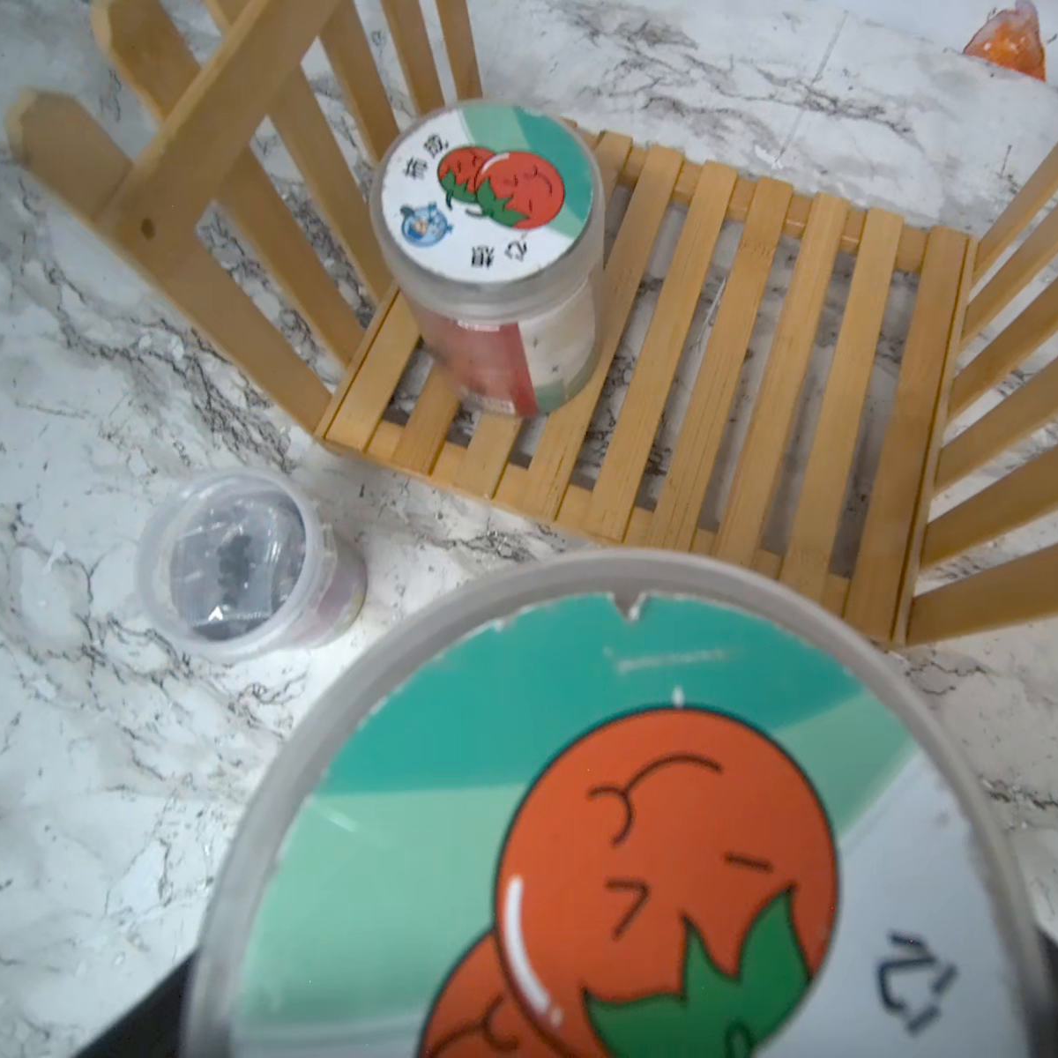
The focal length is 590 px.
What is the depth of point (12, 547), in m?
0.28
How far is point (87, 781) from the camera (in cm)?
25.6
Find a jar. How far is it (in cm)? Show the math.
Pixel: (488, 185)
Edge pixels: (384, 253), (601, 263)
Size in the image = sqrt((601 - 384)^2 + (263 - 253)^2) = 217 px
Physical size ≈ 7.6 cm
Distance = focal length * physical size / size in the image = 590 * 7.6 / 217 = 20.7 cm
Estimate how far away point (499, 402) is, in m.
0.27
